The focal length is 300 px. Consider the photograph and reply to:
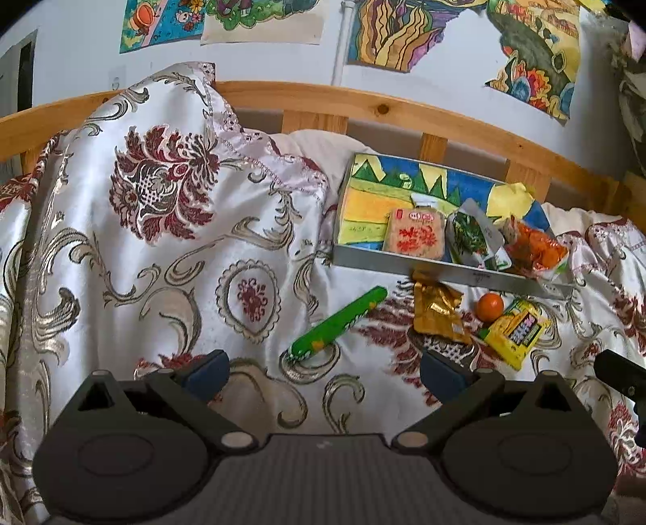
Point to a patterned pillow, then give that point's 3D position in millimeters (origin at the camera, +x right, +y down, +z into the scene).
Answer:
(154, 194), at (-192, -96, 287)

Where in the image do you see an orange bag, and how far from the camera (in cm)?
(537, 246), 30.7 cm

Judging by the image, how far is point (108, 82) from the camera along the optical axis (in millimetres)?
486

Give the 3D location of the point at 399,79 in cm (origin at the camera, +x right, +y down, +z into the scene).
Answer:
(14.9, -40.0, 48.5)

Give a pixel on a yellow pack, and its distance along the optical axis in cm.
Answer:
(515, 332), 27.1 cm

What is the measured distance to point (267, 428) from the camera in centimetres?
17.5

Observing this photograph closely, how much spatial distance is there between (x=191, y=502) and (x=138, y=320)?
192 mm

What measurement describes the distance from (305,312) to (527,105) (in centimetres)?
65.4

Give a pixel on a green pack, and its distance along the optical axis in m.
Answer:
(470, 234), 0.352 m

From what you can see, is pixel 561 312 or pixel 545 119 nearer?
pixel 561 312

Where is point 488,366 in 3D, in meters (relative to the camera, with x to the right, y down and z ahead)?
(0.156, 0.082, 0.245)

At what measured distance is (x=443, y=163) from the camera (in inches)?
20.24

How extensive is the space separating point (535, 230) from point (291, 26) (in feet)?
1.884

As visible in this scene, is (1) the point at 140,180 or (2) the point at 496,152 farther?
(2) the point at 496,152

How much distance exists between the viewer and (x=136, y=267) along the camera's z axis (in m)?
0.237

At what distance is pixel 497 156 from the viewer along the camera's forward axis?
19.28 inches

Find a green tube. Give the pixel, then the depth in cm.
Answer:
(339, 321), 25.9 cm

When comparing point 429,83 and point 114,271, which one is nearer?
point 114,271

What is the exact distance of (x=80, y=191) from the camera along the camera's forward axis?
0.562 ft

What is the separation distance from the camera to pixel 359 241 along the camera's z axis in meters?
0.395

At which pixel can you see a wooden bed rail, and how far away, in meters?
(404, 109), 0.463 meters

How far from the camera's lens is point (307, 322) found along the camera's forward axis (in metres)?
0.262

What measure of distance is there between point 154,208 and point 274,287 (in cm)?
16.5
